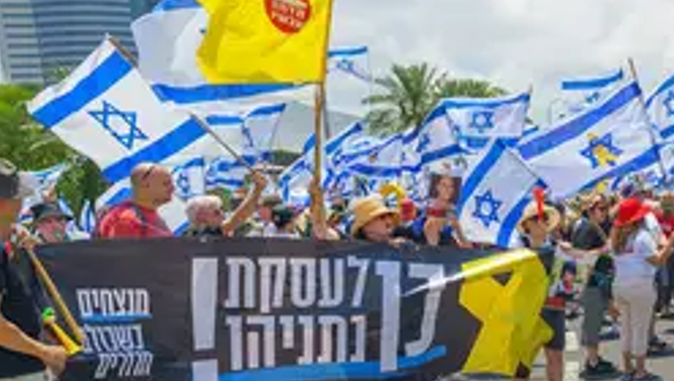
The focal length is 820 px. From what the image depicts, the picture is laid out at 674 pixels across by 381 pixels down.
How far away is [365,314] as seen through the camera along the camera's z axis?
5941 millimetres

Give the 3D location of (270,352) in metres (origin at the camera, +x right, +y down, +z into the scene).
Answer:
(-0.43, 1.11, 5.80)

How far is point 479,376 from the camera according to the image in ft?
27.4

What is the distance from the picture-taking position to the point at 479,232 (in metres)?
8.04

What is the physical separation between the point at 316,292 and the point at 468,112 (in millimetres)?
10137

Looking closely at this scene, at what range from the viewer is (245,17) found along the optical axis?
251 inches

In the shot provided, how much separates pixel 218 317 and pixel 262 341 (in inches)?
13.3

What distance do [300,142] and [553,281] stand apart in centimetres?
1406

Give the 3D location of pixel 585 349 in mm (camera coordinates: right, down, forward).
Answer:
(2510, 1617, 7986)

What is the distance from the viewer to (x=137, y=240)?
5610mm

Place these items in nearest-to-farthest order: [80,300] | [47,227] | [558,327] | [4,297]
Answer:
[4,297]
[80,300]
[558,327]
[47,227]

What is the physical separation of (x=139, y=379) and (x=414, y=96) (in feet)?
119

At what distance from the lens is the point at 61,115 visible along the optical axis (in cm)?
856

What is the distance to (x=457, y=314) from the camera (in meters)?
6.17

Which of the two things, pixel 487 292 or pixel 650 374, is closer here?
pixel 487 292

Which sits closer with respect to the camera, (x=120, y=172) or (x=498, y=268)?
(x=498, y=268)

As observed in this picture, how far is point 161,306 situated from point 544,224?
3526 mm

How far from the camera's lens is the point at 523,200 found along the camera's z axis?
811 centimetres

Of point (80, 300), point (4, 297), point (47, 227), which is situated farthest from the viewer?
point (47, 227)

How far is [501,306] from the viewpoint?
627 cm

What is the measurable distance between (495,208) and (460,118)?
742cm

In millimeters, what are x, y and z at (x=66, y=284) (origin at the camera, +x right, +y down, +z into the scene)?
(-1585, 579, 5427)

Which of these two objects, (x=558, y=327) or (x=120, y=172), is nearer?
(x=558, y=327)
